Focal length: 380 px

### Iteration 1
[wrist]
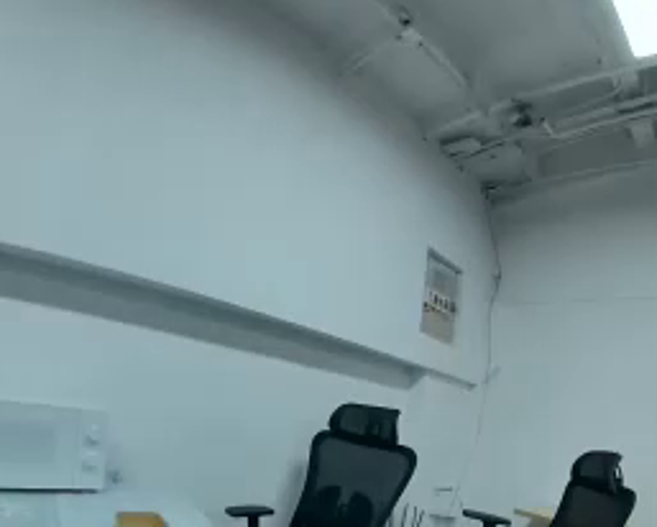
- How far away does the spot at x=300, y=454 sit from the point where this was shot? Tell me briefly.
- Maybe 180 cm.
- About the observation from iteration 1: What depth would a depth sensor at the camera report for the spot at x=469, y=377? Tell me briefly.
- 277 cm or so.

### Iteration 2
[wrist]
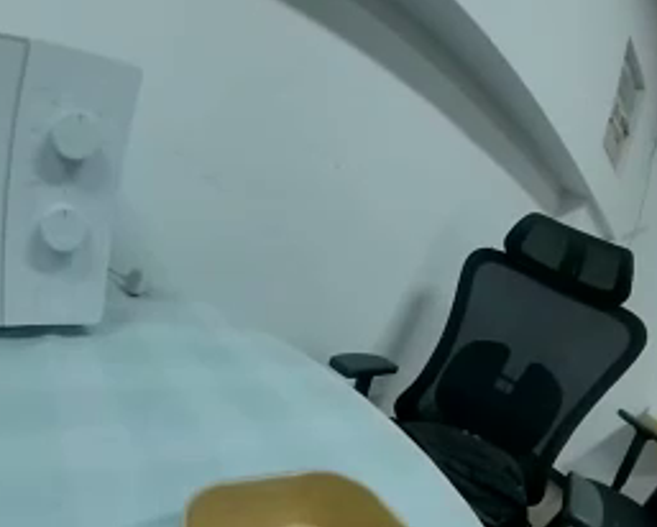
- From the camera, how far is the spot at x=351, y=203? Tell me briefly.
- That's 102 cm.
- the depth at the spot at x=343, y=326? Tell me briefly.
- The depth is 114 cm.

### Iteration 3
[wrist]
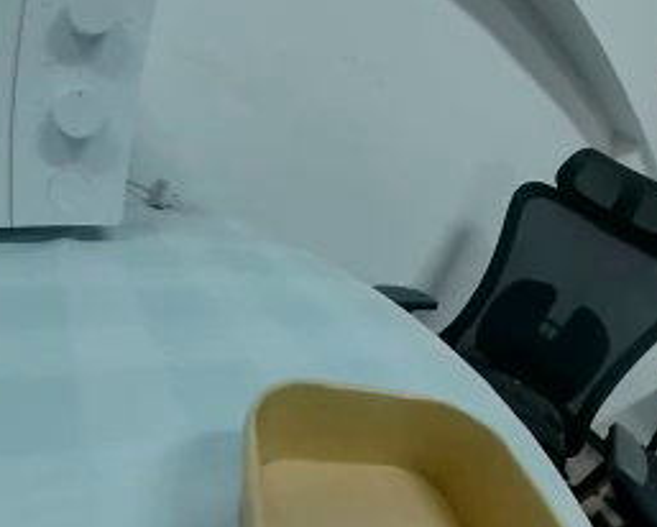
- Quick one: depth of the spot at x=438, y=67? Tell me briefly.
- 97 cm from the camera.
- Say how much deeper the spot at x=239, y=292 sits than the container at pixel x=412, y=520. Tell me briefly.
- Around 17 cm deeper.
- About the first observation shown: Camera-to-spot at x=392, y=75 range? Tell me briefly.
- Roughly 252 cm from the viewpoint.
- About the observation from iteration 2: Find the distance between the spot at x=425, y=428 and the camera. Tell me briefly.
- Its depth is about 97 cm.
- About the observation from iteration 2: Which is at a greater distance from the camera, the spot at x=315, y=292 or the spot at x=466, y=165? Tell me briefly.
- the spot at x=466, y=165
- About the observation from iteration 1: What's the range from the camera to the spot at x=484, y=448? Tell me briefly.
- The spot at x=484, y=448 sits about 266 cm away.
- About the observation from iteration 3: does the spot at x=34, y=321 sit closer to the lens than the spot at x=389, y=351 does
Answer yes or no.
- Yes
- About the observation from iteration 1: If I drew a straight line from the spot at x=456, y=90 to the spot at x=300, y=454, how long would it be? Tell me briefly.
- 241 cm or so.
